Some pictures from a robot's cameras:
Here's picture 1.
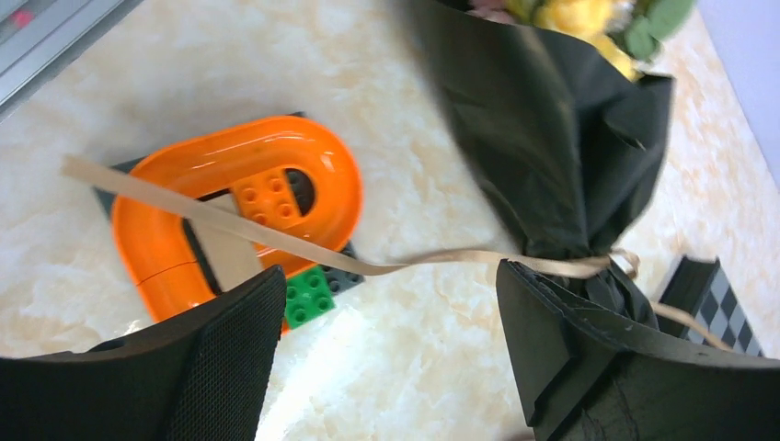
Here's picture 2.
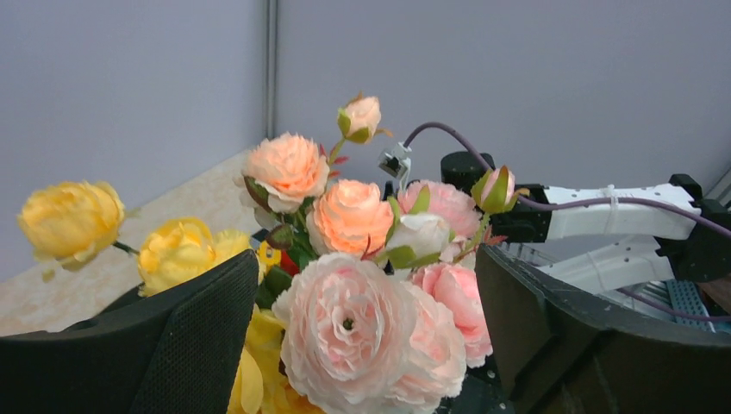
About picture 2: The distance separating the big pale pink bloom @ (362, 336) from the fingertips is 0.043 meters.
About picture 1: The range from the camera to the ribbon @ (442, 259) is 0.333 meters.
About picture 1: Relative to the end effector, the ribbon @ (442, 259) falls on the right.
